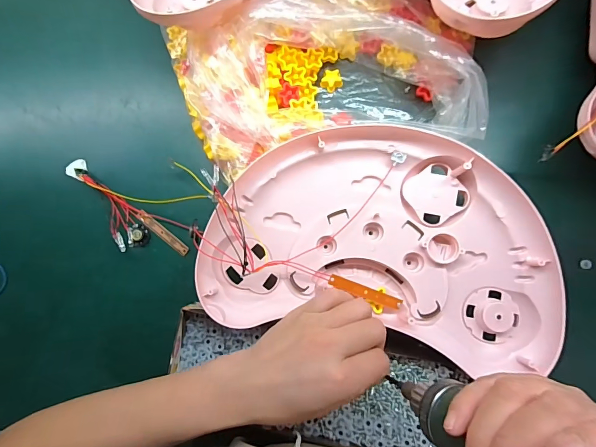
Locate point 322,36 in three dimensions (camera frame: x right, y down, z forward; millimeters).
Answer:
(26, -209, 398)

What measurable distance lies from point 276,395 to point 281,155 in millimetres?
230

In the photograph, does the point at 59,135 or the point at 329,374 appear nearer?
the point at 329,374

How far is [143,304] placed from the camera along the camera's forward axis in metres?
0.431

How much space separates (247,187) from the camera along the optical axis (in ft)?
1.234

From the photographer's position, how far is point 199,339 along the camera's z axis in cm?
39.1

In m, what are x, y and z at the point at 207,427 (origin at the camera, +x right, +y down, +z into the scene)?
(-0.070, 0.155, 0.262)

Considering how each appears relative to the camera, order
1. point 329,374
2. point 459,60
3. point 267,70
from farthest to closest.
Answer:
1. point 267,70
2. point 459,60
3. point 329,374

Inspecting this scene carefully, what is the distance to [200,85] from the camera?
1.219 ft

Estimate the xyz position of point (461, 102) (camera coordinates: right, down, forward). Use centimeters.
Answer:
(17.0, -12.7, 38.8)

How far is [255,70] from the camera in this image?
1.309 feet

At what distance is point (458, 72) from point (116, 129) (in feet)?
1.325

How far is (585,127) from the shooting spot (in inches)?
14.09

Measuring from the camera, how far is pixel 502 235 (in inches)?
14.74

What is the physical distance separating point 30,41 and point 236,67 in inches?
13.04

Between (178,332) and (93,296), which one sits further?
(93,296)

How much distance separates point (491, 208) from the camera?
37.3 cm

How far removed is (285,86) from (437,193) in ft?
0.681

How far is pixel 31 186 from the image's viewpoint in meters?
0.419

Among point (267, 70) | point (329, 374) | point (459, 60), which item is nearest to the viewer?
point (329, 374)

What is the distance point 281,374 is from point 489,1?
39.7cm

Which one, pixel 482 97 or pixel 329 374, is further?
pixel 482 97

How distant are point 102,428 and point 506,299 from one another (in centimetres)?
39.1
